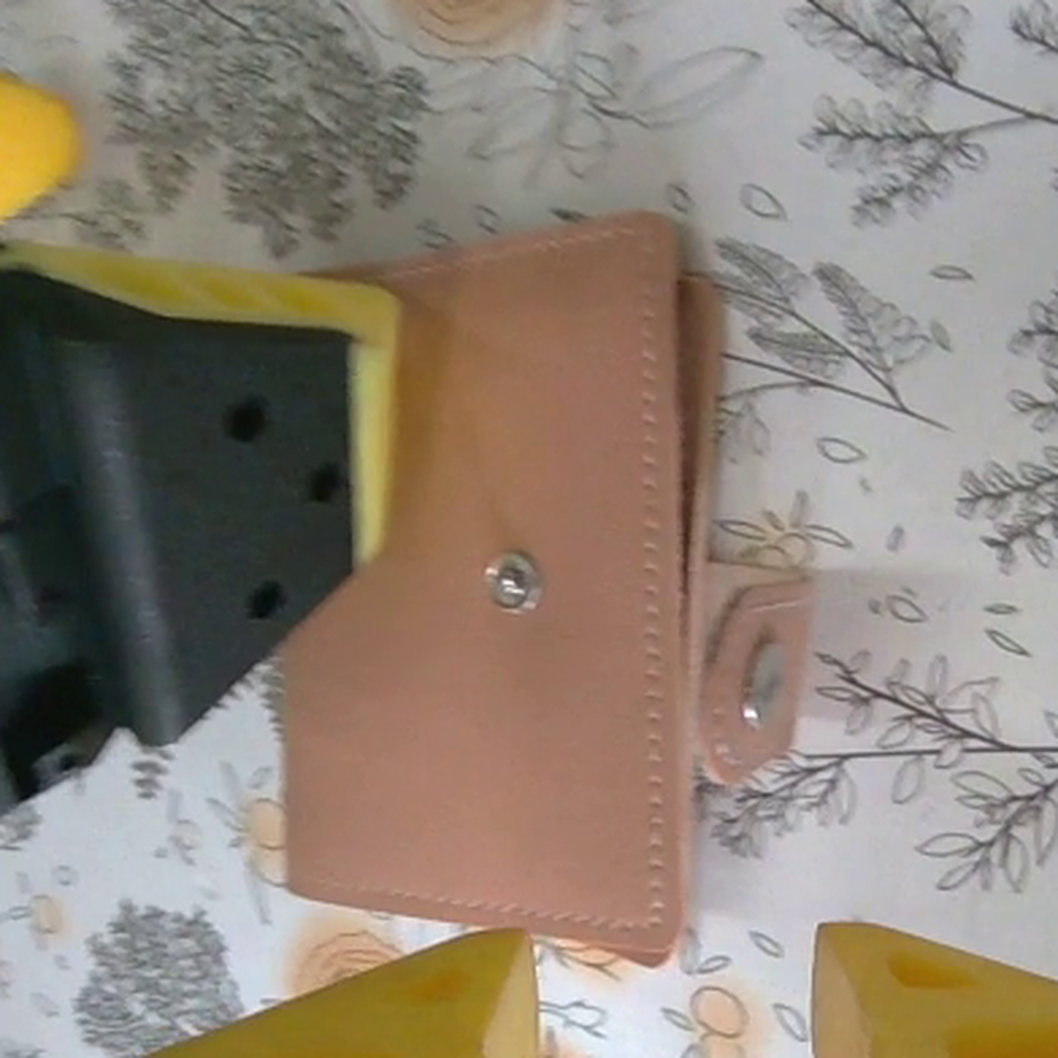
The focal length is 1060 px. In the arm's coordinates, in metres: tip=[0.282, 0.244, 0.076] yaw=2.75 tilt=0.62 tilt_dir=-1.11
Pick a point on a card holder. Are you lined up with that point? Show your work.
Card holder: pixel (510, 591)
Spot straight below the gripper: (883, 808)
Error right in the picture ≈ -0.050 m
Error up in the picture ≈ 0.032 m
Picture right, in the arm's axes = (cos(yaw), sin(yaw)) = (cos(2.75), sin(2.75)) = (-0.924, 0.382)
Picture up, in the arm's axes = (-sin(yaw), cos(yaw)) = (-0.382, -0.924)
Move = error right × picture right + error up × picture up = -0.050 × (-0.924, 0.382) + 0.032 × (-0.382, -0.924) = (0.034, -0.049) m
Target = tip + move = (0.282, 0.244) + (0.034, -0.049) = (0.316, 0.195) m
Distance to move = √(0.034² + (-0.049)²) = 0.060 m
Lined up (within 0.02 m)? 0.060 ≥ 0.02, so no
